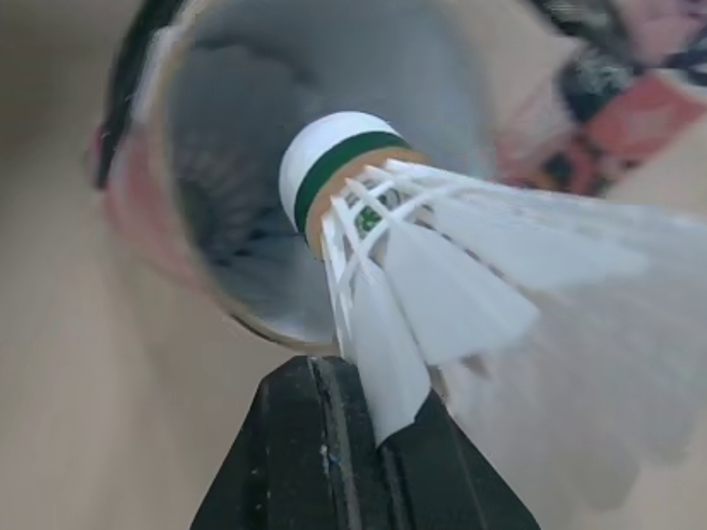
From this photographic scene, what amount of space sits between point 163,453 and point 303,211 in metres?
0.11

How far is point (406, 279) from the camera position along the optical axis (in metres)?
0.09

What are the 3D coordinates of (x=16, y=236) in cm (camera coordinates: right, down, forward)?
(-10.9, -0.9, 20.6)

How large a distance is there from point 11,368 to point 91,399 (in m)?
0.03

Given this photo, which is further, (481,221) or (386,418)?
(481,221)

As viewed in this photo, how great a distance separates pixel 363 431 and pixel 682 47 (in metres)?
0.29

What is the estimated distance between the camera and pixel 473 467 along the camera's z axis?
0.07 meters

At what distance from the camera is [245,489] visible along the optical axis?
64 mm

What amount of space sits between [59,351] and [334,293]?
131 millimetres

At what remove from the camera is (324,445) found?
6.6 cm

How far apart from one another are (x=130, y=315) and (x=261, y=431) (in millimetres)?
158

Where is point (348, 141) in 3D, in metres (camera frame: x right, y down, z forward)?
(-0.001, -0.021, 0.120)

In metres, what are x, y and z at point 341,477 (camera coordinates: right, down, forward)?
(-0.001, 0.021, 0.063)

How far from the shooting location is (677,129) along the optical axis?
313 millimetres

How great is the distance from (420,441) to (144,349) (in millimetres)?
161

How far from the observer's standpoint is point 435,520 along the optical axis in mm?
60

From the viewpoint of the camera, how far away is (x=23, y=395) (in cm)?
18.3

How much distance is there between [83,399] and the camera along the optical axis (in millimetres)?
192

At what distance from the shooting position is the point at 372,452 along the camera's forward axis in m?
0.07
